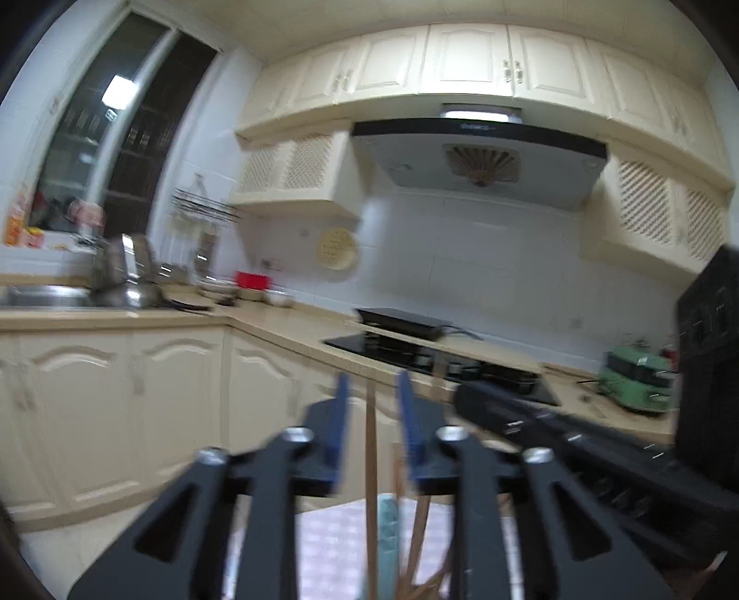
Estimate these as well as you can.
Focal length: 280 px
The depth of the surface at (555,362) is 41.9 inches.
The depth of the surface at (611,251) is 31.5 inches.
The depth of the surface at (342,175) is 47.1 inches.
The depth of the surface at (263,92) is 49.5 inches.
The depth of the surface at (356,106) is 40.7 inches.
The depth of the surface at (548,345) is 42.7 inches.
